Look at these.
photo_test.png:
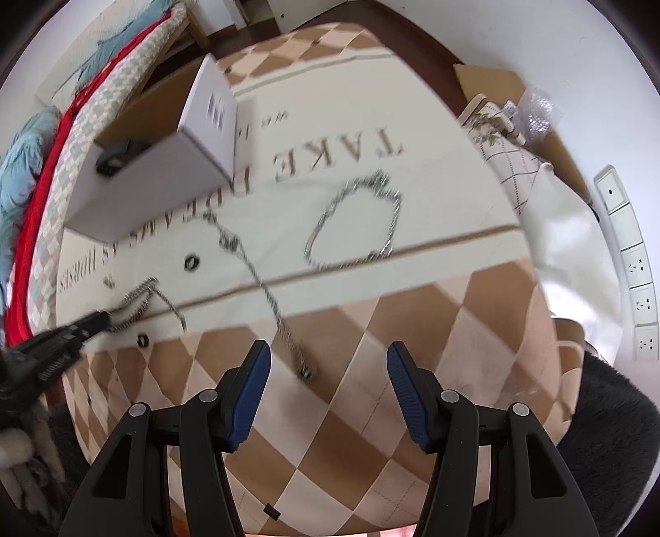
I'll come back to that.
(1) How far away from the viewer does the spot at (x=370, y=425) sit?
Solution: Approximately 0.134 m.
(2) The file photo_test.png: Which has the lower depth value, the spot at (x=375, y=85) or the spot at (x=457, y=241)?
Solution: The spot at (x=457, y=241).
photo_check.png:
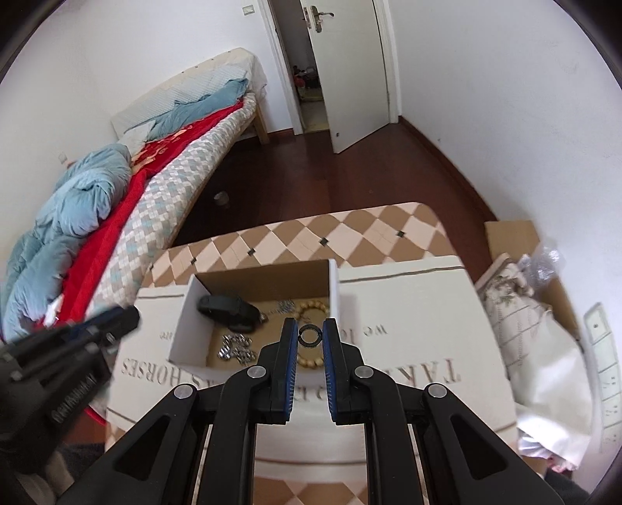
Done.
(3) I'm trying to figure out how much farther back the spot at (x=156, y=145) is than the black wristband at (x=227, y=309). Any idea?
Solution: Approximately 0.998 m.
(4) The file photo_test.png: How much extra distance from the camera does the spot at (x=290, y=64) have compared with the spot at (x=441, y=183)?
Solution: Approximately 0.058 m.
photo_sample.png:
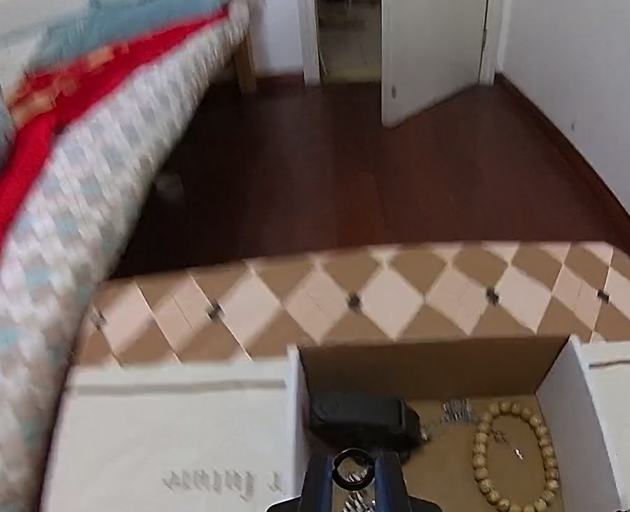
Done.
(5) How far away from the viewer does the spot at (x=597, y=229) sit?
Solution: Approximately 1.126 m.
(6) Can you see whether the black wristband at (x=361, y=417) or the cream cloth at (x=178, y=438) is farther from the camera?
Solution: The cream cloth.
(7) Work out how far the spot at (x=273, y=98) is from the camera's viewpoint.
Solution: Approximately 1.925 m.
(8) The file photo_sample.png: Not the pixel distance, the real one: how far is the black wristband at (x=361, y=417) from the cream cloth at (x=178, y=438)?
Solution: Approximately 0.144 m.
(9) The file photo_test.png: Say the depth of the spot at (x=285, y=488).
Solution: Approximately 0.132 m.
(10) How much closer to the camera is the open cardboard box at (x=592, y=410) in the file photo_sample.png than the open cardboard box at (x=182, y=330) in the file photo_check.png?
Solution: 0.043 m.
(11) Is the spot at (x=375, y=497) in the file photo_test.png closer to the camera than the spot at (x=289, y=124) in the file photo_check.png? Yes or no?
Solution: Yes.
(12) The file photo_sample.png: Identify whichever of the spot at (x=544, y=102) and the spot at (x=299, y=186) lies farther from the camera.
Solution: The spot at (x=544, y=102).
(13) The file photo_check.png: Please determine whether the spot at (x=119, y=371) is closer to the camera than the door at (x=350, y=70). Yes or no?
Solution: Yes.
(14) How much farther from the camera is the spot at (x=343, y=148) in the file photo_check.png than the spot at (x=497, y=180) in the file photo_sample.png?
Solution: 0.226 m.
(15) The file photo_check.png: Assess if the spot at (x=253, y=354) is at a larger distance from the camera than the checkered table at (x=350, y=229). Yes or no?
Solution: No.
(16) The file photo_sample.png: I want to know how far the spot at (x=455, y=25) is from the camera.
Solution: Approximately 1.615 m.
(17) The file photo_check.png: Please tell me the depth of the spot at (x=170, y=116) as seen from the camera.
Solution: Approximately 1.408 m.
